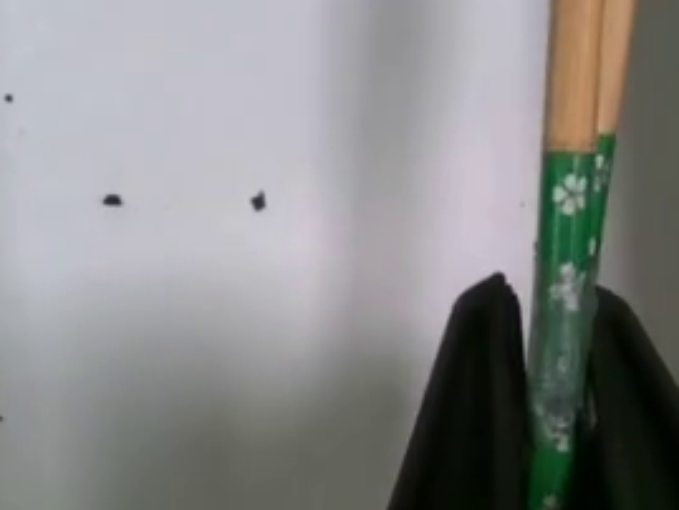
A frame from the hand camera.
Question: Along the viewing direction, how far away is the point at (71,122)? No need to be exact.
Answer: 0.19 metres

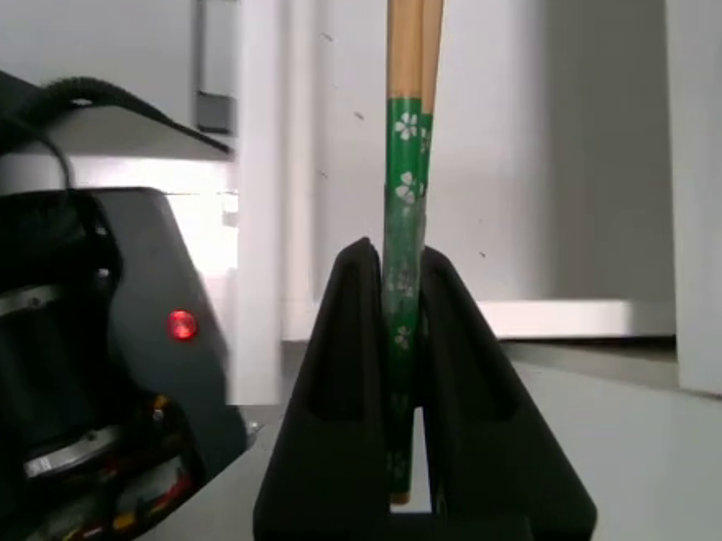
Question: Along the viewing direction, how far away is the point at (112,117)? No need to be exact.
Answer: 0.49 metres

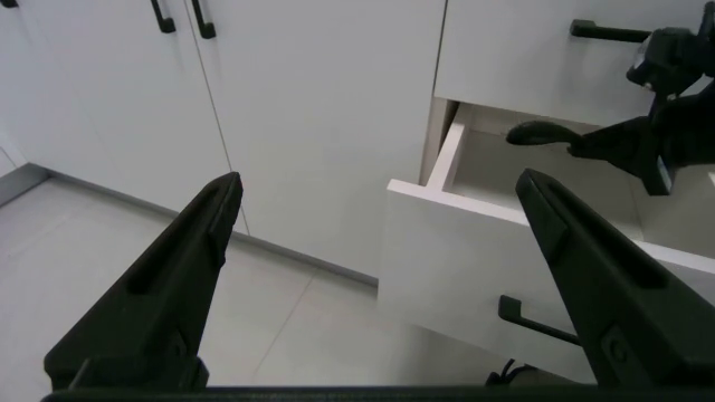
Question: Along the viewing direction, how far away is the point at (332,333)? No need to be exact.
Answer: 0.78 metres

